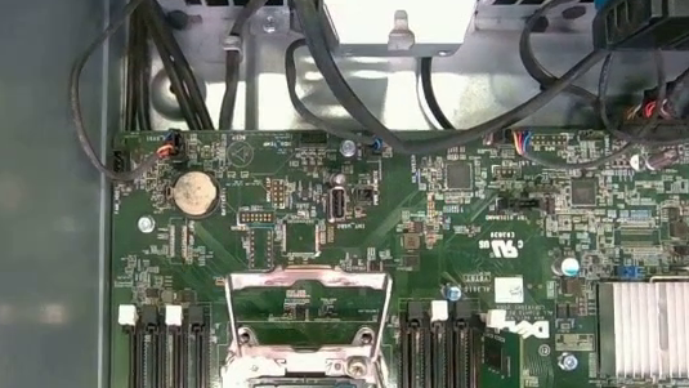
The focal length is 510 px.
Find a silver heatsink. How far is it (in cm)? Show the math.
Location: (647, 319)
Endpoints: (647, 282), (647, 377)
Size in the image = 377 - 282 = 95 px
Physical size ≈ 4.1 cm
Depth = focal length * physical size / size in the image = 510 * 4.1 / 95 = 22.0 cm
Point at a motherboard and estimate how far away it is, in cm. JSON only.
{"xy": [488, 306], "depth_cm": 23.5}
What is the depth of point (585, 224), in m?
0.235
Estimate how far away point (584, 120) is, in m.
0.248
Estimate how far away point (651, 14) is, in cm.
16.6
